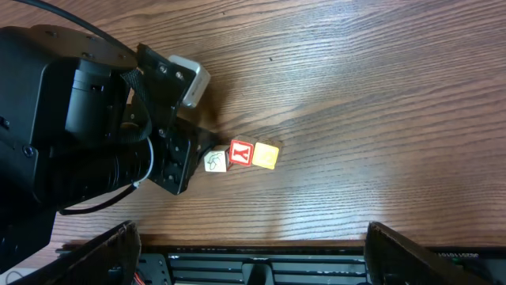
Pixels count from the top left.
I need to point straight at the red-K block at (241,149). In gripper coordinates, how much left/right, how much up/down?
The gripper should go 1.3 cm left and 7.1 cm down.

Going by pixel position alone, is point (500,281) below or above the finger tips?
In the photo, point (500,281) is below the finger tips.

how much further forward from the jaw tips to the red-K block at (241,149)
I'd say 21.6 cm.

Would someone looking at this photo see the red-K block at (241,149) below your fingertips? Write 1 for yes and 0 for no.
0.

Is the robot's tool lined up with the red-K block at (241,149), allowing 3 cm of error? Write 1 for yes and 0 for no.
0

